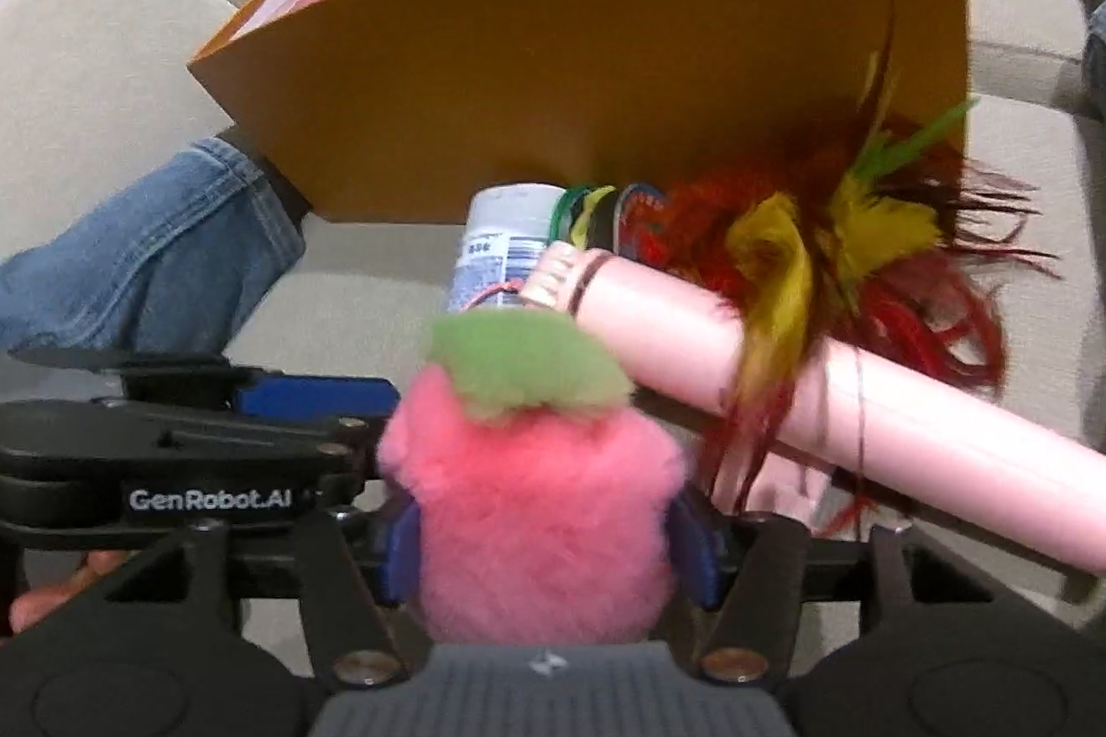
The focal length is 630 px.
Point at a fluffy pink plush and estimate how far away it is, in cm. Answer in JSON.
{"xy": [542, 511], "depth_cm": 10.0}
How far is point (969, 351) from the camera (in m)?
0.150
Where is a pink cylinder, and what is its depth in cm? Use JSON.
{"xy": [966, 458], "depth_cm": 11.1}
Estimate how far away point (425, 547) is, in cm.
10.3
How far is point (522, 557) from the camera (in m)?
0.100
